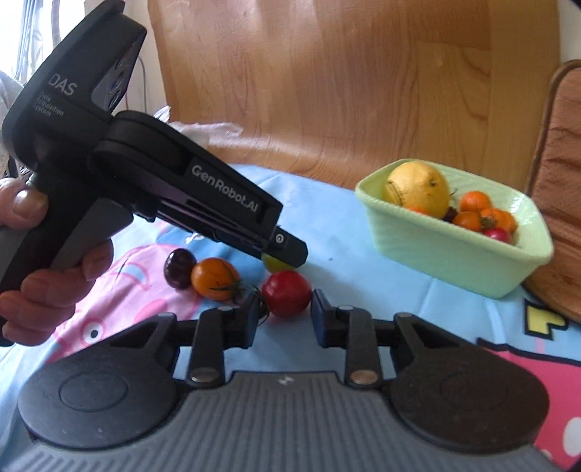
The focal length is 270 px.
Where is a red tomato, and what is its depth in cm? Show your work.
Position in the image: (286, 293)
Opposite edges: (277, 272), (298, 315)
Size in pixels = √((298 − 277)² + (315 − 272)²) = 48 px
True size ≈ 2.6 cm
Distance = focal length × true size ÷ size in pixels = 270 × 2.6 ÷ 48 = 14.6 cm
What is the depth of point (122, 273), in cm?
21.0
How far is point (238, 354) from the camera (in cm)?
14.5
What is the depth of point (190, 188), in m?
0.09
